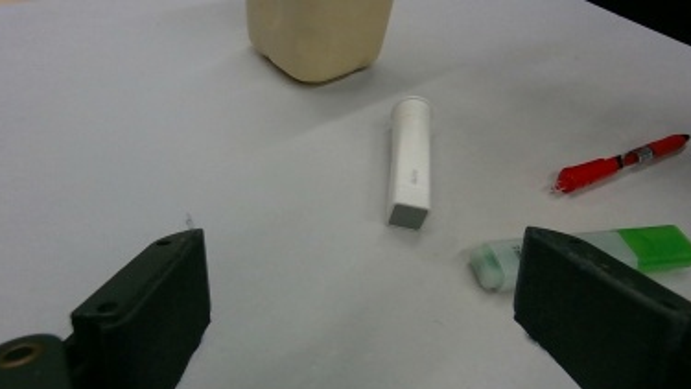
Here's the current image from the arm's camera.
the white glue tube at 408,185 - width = 2.0 cm
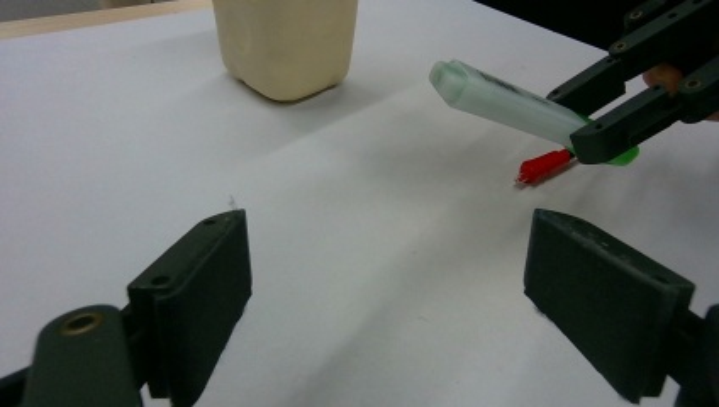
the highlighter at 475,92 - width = 1.7 cm
